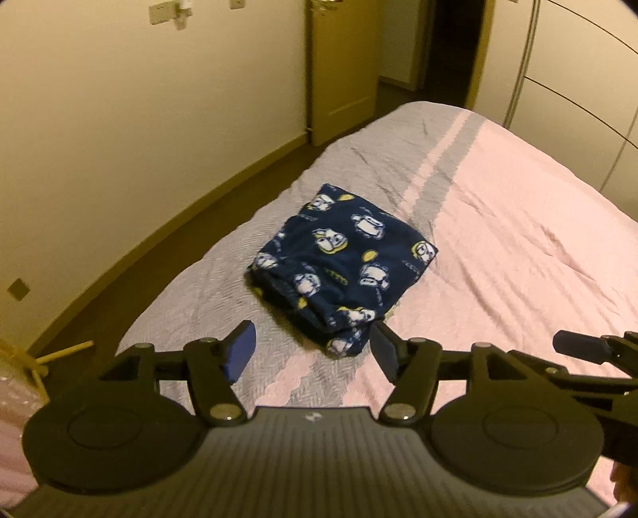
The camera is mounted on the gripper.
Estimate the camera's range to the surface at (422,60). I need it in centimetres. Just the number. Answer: 249.9
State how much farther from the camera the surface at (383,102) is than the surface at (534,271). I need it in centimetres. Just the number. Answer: 189.9
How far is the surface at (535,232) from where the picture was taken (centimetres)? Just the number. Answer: 64.3
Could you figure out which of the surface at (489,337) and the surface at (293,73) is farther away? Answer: surface at (293,73)
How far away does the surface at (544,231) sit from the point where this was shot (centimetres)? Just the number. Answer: 64.3
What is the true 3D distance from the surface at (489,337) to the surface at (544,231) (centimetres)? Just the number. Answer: 42.5
